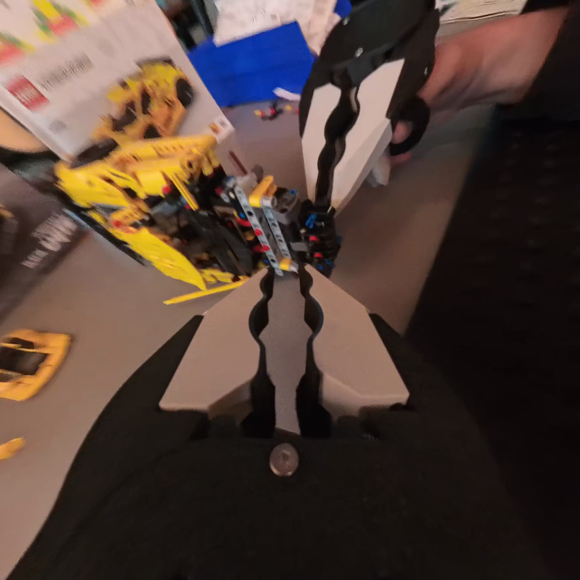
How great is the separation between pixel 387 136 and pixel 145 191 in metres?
0.165

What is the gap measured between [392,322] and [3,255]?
50.9 centimetres

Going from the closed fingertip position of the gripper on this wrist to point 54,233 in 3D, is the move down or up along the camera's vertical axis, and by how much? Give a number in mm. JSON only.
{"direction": "up", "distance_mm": 75}

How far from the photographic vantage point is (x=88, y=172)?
186 mm

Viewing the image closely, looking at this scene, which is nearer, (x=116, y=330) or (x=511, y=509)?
(x=511, y=509)

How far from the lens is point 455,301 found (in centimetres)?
15.3

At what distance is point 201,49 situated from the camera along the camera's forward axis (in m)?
0.481

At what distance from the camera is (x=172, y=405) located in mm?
64

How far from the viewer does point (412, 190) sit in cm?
24.5

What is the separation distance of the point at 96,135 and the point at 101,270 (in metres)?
0.187

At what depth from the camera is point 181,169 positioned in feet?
0.470

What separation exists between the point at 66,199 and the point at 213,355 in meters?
0.258

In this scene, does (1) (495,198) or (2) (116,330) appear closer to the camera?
(1) (495,198)

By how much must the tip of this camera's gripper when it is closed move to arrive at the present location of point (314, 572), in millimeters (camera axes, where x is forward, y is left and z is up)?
(-116, -4, -57)

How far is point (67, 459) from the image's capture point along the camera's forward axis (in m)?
0.197

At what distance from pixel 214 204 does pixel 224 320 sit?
0.110 metres

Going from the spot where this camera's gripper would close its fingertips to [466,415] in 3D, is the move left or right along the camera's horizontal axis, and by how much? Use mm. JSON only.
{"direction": "right", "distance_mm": 45}

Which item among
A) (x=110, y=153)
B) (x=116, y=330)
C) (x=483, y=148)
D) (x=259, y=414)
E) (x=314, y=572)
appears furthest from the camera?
(x=116, y=330)

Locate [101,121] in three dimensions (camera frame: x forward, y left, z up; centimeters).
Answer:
(33.8, 26.3, 23.4)

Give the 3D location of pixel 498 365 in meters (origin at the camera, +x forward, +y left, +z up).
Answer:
(0.128, -0.110, -0.040)

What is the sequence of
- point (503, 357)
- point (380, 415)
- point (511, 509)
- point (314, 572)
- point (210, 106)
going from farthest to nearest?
point (210, 106)
point (503, 357)
point (511, 509)
point (380, 415)
point (314, 572)

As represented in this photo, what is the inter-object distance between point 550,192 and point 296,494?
0.252 m

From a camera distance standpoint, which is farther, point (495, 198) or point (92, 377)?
point (92, 377)

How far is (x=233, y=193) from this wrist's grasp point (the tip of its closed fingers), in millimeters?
59

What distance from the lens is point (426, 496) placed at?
0.045 metres

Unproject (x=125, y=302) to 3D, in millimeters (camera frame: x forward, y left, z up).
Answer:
(286, 193, -14)

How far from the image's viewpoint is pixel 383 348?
0.263 feet
